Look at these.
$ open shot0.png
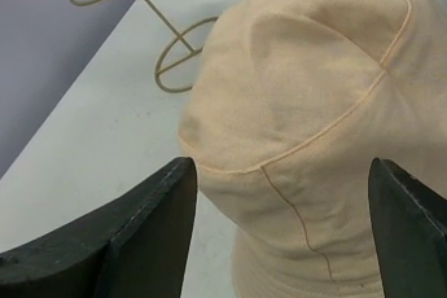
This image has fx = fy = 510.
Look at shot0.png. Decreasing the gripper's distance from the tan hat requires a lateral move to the right.
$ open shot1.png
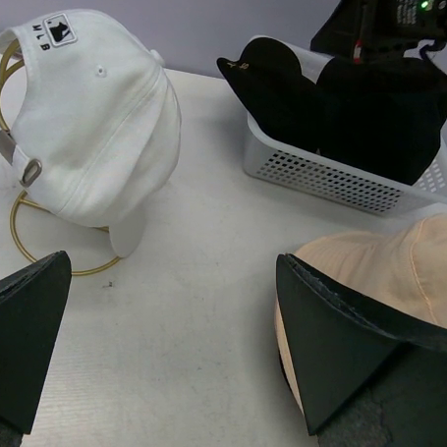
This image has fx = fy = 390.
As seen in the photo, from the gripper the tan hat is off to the right.
